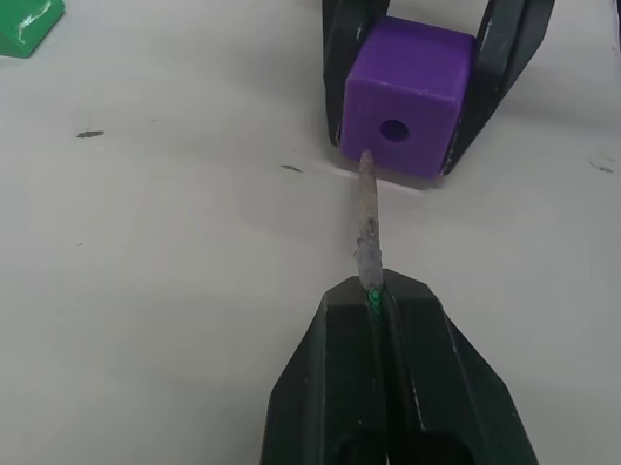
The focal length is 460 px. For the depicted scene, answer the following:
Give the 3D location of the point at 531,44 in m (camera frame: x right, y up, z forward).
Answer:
(0.057, 0.049, 0.118)

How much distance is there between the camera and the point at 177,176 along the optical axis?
0.444 feet

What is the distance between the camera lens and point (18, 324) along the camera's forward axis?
0.112 m

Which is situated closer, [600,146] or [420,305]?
[420,305]

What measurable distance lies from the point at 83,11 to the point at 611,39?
0.206 metres

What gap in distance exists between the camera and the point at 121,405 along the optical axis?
0.102m

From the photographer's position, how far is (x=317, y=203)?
5.16 inches

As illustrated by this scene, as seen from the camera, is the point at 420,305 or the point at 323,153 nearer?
the point at 420,305

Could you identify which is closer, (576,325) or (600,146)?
(576,325)

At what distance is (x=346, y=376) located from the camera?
0.063 meters

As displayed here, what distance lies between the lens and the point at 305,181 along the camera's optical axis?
135 mm

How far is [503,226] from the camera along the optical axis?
5.06 inches

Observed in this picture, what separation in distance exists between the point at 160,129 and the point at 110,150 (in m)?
0.016

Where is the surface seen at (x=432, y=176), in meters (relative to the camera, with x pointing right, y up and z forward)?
(0.034, 0.016, 0.129)

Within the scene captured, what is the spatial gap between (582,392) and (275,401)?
80mm

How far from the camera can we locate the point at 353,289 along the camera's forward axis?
0.088 metres

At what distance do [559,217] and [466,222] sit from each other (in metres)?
0.028

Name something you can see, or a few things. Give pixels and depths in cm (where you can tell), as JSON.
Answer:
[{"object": "lace", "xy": [368, 237]}, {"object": "purple block", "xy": [406, 80], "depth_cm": 11.4}]
